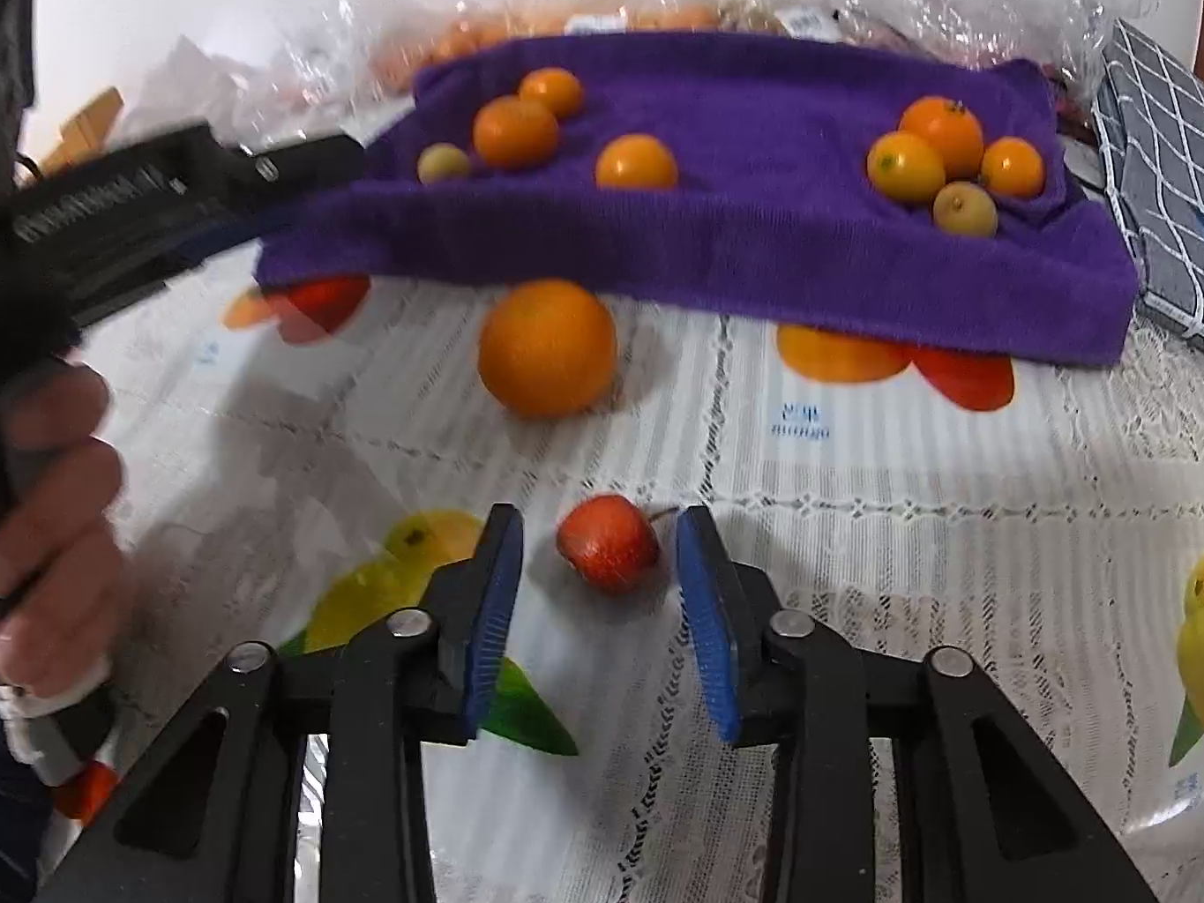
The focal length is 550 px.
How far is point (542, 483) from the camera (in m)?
0.15
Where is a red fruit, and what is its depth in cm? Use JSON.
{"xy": [606, 540], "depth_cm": 11.3}
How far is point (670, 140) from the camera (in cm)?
25.1
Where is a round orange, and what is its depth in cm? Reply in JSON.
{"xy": [547, 357], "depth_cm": 14.5}
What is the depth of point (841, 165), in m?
0.22
